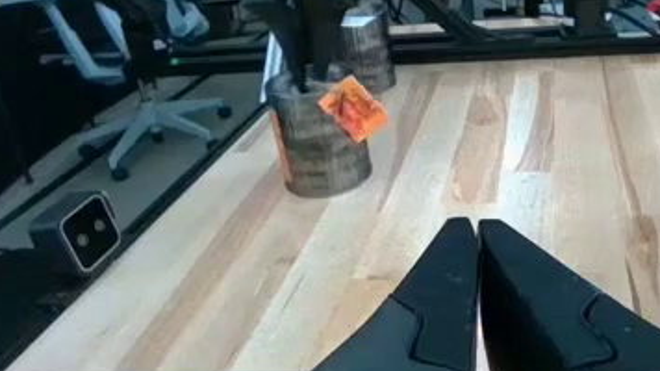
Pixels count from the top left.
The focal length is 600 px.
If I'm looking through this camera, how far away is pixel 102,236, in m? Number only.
0.47
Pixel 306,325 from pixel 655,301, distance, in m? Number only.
0.21
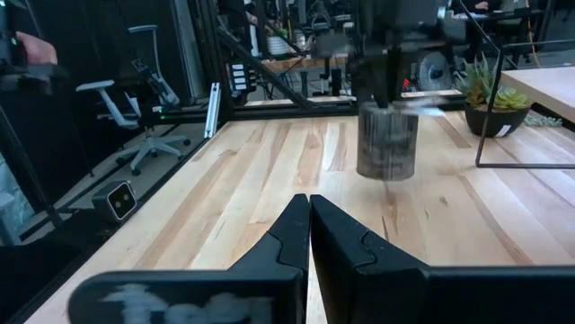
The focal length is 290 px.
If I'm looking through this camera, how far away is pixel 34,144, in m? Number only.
2.15
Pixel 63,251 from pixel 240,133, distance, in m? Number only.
0.41
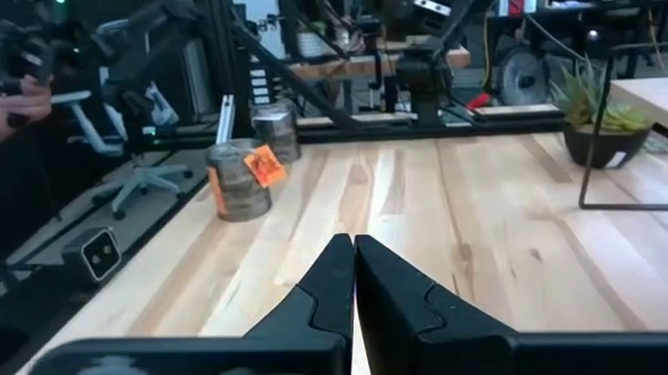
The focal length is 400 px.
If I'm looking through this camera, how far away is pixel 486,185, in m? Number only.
0.55
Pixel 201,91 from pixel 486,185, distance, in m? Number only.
3.65
